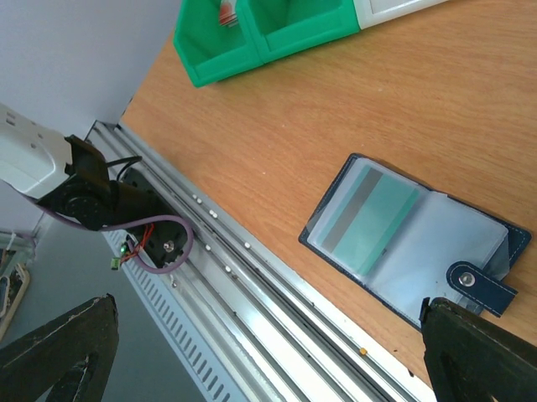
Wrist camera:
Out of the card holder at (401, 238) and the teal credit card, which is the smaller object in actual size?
the teal credit card
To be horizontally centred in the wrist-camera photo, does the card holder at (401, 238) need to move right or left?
left
